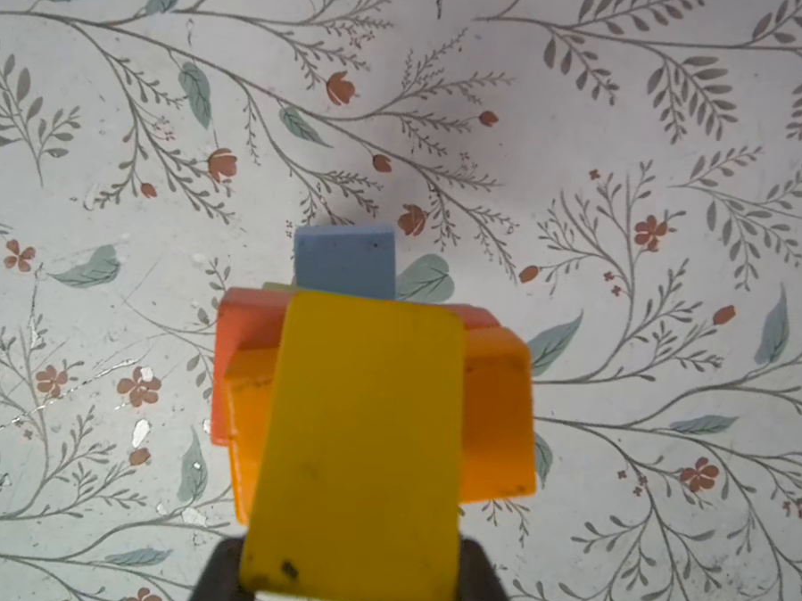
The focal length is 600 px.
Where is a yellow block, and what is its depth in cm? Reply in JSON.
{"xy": [352, 521], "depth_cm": 8.3}
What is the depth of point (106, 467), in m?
0.254
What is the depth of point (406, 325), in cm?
9.5
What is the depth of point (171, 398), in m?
0.249
